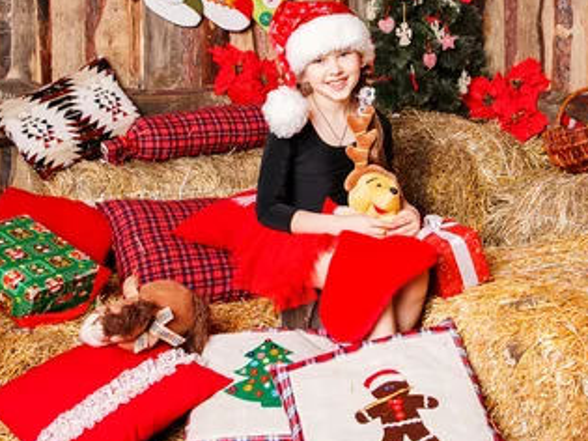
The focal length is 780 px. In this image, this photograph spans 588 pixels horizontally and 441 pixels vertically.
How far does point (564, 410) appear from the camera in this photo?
75.5 inches

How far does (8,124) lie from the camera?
352 centimetres

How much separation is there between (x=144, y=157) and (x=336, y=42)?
1387 mm

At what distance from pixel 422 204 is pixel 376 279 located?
1481 millimetres

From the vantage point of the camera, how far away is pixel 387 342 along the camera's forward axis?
2.12 m

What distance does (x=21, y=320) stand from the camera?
8.34ft

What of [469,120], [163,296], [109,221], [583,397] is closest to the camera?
[583,397]

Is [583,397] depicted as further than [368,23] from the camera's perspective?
No

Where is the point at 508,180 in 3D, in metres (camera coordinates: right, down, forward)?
(1.01, -0.19, 3.60)

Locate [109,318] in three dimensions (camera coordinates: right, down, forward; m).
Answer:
(-0.51, 0.27, 2.22)

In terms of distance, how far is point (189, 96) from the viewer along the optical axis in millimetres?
4201

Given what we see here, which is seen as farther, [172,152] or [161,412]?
[172,152]

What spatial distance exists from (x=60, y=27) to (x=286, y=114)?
199cm

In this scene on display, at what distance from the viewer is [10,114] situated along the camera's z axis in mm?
3540

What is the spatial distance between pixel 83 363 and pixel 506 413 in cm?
116

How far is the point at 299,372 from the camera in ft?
6.86

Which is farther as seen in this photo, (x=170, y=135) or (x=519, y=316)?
(x=170, y=135)

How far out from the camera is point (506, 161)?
12.0ft

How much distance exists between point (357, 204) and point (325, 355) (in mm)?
474

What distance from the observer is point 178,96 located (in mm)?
4162

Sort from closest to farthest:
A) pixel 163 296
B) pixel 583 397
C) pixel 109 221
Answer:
pixel 583 397
pixel 163 296
pixel 109 221

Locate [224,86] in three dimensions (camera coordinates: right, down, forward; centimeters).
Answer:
(-37, -72, 419)

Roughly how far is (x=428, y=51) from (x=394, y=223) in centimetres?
205
